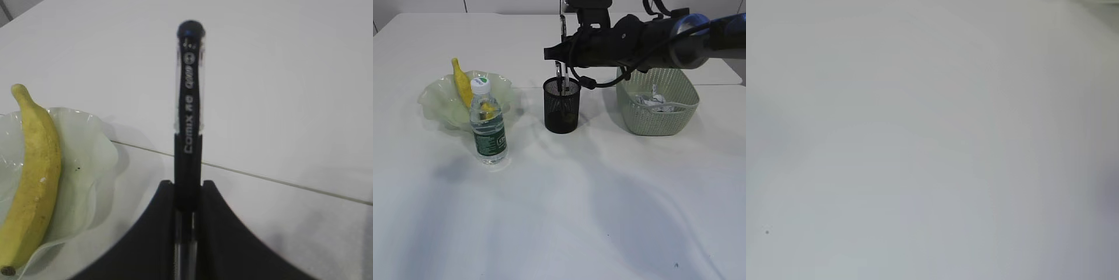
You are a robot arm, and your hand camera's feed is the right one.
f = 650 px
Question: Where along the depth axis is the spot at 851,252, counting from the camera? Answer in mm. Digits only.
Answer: 394

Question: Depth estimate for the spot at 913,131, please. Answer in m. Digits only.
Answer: 0.415

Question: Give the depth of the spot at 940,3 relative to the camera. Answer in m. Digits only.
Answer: 0.442

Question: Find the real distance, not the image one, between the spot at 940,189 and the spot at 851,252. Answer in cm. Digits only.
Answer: 6.6

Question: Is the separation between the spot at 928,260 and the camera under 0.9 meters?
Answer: yes

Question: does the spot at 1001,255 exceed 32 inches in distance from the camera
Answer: no

